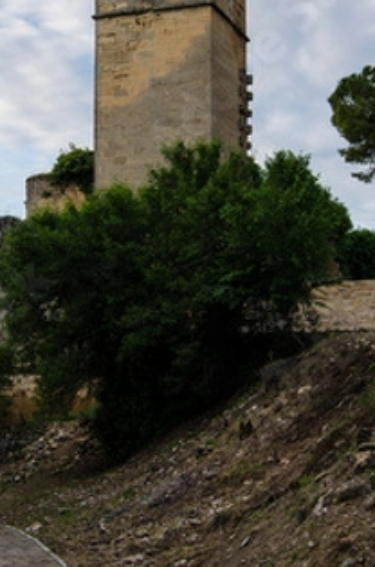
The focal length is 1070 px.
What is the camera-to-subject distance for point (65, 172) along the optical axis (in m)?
30.4

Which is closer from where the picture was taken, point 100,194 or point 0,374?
point 100,194

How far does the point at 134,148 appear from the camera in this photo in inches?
994

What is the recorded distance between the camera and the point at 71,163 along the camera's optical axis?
99.6 ft

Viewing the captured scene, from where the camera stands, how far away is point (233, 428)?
14722 millimetres

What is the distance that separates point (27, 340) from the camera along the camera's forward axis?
62.8 feet

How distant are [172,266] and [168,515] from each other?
220 inches

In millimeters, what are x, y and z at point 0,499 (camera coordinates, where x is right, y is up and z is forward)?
(-3401, -3921, 19530)

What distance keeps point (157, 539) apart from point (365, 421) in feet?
8.63

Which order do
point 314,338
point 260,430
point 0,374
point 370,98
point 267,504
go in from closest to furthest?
point 267,504 → point 260,430 → point 314,338 → point 0,374 → point 370,98

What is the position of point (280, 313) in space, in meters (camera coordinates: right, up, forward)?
(1.44, -0.46, 16.75)

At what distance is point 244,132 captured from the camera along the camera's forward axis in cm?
2691

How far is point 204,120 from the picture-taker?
81.6ft

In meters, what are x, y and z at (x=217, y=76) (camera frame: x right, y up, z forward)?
(0.71, 4.92, 25.31)

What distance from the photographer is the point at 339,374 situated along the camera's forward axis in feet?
44.1

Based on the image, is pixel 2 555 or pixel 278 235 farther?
pixel 278 235

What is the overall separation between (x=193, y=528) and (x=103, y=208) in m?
8.61

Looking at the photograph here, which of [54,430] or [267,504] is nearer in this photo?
[267,504]

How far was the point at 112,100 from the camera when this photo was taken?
25606 millimetres

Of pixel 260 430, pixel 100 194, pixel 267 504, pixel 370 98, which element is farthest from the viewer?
pixel 370 98

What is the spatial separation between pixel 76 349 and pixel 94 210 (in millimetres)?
2522

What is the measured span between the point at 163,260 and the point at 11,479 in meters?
5.84

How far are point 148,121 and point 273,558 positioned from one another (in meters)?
17.4
